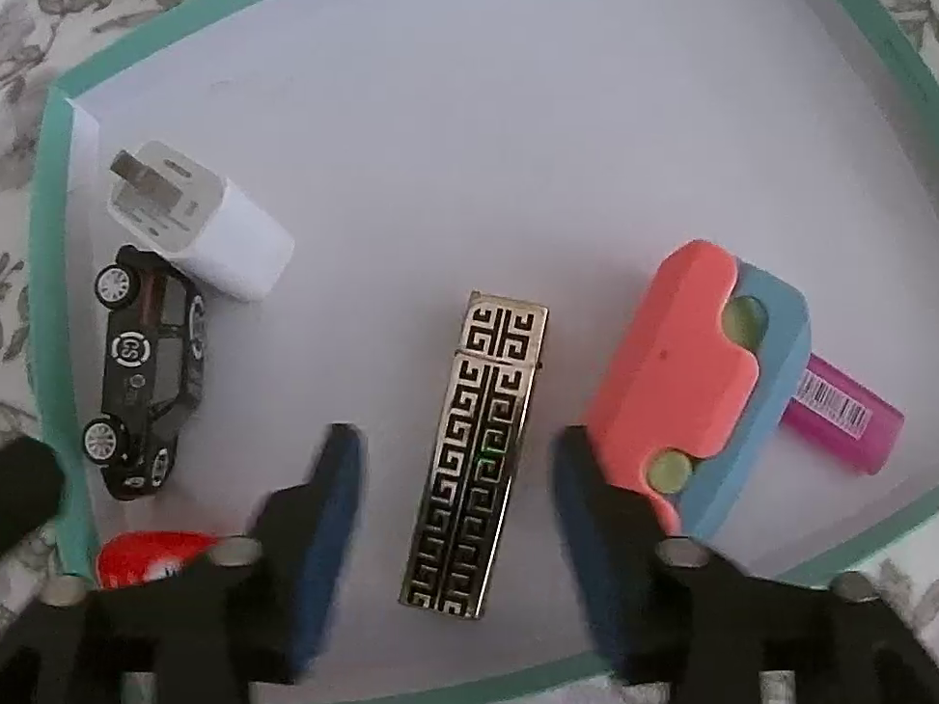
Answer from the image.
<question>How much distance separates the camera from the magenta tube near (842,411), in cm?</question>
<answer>13 cm</answer>
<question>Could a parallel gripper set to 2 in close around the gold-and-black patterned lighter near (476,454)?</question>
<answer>yep</answer>
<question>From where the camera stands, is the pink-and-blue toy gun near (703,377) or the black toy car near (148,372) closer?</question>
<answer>the pink-and-blue toy gun</answer>
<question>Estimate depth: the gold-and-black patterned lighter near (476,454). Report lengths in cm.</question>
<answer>14 cm</answer>
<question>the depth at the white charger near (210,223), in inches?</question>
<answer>5 in</answer>
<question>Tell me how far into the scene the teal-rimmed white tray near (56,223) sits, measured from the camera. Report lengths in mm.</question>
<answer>179 mm</answer>
